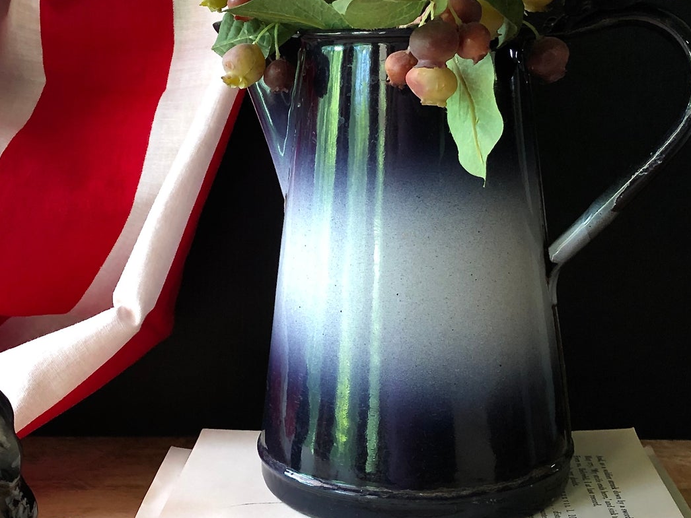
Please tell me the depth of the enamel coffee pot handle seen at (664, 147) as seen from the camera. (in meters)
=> Around 0.489 m
